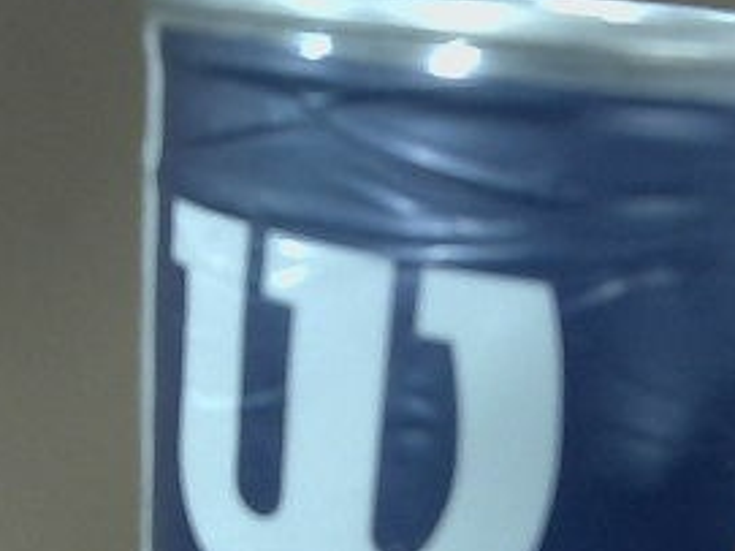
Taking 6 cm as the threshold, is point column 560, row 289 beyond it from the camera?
yes
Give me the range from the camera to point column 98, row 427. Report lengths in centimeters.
roughly 26.9 cm
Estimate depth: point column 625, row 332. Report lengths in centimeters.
roughly 10.1 cm
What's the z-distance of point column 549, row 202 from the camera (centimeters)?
roughly 10.0 cm
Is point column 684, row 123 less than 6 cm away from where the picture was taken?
no
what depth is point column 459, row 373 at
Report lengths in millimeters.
roughly 101 mm
